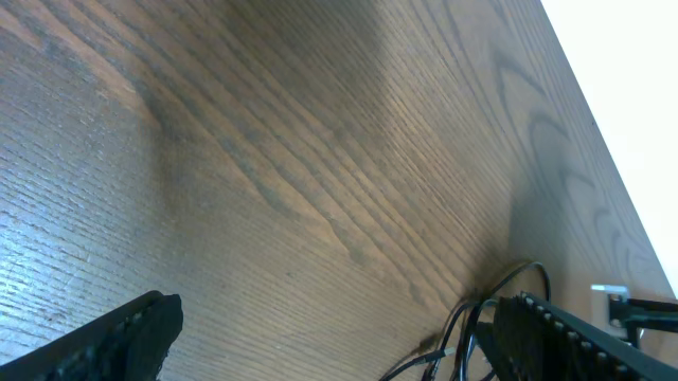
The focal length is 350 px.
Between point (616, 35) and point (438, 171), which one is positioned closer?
point (438, 171)

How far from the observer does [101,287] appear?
187mm

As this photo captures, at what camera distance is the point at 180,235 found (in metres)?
0.21

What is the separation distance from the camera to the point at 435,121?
31.0 centimetres

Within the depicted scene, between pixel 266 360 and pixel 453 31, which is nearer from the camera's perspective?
pixel 266 360

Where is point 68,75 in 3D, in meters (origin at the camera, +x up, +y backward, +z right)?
(0.057, -0.169, -0.135)

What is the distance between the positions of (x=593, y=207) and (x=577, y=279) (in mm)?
112

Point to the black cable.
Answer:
(466, 329)

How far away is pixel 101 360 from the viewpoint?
0.228 feet

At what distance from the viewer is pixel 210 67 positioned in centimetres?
20.3

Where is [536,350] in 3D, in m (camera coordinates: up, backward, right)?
(-0.039, -0.083, 0.048)

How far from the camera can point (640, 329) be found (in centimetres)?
25.2

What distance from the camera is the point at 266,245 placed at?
0.778 ft

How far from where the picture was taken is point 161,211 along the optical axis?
19.9 centimetres

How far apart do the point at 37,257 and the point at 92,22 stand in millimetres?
121

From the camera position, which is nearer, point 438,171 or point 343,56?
point 343,56

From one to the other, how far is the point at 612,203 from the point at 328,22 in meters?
0.56

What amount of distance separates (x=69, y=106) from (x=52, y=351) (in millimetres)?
155
